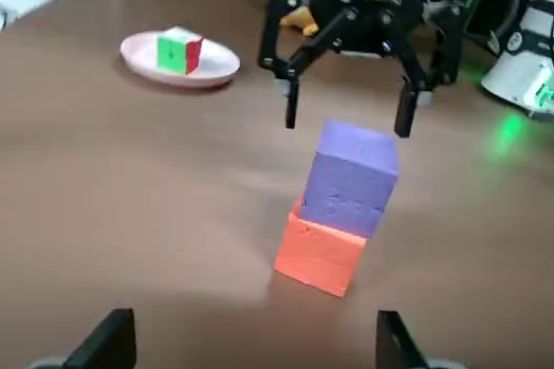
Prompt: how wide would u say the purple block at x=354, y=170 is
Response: Probably around 58 millimetres.

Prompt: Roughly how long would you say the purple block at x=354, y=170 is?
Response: Estimated 82 millimetres.

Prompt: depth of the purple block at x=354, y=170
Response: 286 millimetres, roughly.

